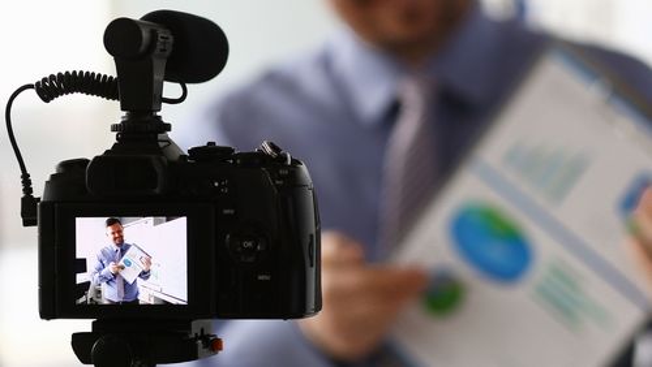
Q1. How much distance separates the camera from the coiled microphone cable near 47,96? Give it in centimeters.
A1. about 102.1 centimeters

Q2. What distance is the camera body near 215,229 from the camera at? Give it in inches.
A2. about 39.4 inches

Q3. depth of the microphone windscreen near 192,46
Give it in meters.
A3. about 1.028 meters

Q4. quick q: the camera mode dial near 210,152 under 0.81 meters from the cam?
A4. no

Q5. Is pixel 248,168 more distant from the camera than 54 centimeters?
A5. yes

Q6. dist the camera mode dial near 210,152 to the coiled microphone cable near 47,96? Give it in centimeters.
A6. about 9.2 centimeters

